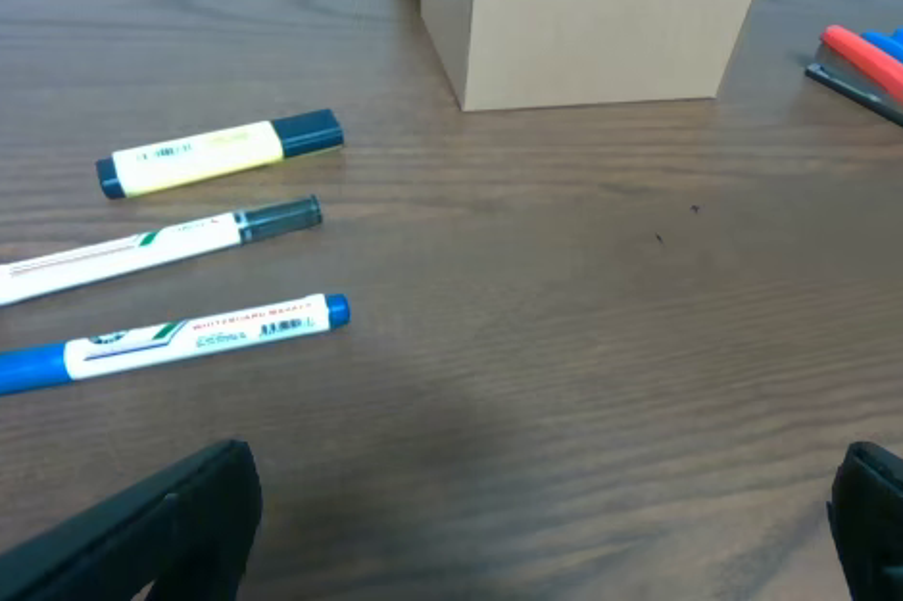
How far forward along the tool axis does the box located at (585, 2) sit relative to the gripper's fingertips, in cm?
Approximately 32 cm
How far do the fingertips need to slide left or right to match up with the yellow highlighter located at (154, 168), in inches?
7 in left
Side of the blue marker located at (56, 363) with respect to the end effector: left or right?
Left
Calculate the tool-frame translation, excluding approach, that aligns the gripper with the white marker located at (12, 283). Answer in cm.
21 cm left / 5 cm down
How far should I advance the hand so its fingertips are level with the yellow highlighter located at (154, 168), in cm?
Approximately 22 cm
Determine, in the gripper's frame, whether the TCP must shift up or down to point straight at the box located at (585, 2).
Up
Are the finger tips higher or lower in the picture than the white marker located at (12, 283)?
Lower
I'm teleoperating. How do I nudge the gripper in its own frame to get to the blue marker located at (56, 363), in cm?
17 cm left / 6 cm down / 11 cm forward
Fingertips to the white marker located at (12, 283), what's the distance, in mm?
Approximately 258 mm
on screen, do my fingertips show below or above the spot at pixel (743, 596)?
Above
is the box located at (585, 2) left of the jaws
No
